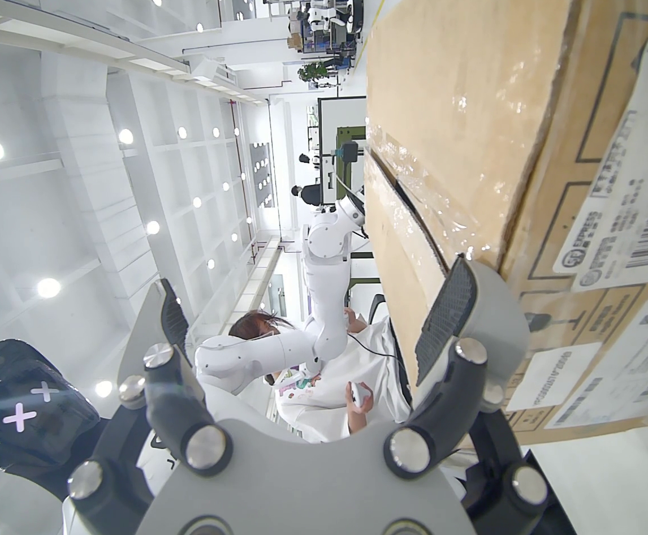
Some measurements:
1. What's the distance to the box at pixel (x=463, y=88) from the camera position?
0.10 m.
2. Guess how far the spot at (x=21, y=380) is from the lens.
0.38 m.
3. Give the 3D distance separating the box at pixel (x=463, y=88) and the spot at (x=21, y=380).
0.65 m.
4. Estimate depth: the spot at (x=60, y=126).
3.40 m.
